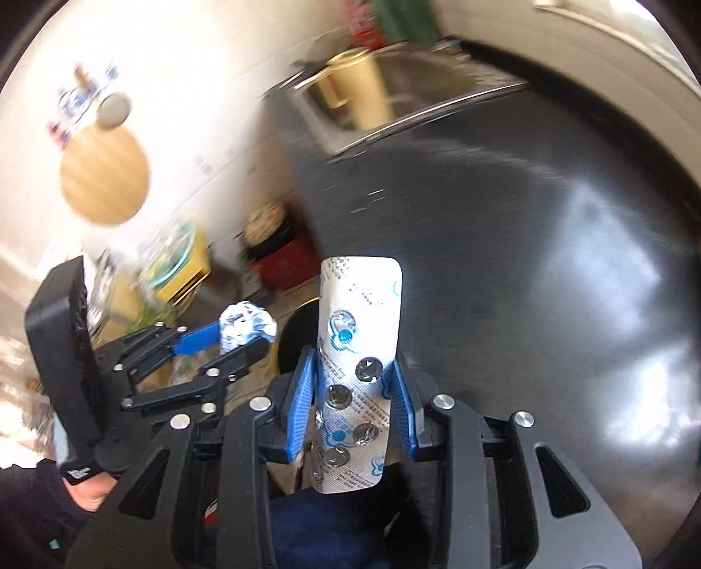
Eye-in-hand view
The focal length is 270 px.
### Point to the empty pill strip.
(357, 350)

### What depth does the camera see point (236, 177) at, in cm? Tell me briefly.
The depth of point (236, 177) is 99.7cm.

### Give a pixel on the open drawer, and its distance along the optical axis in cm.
I'd need a view that shows the open drawer, and this one doesn't.

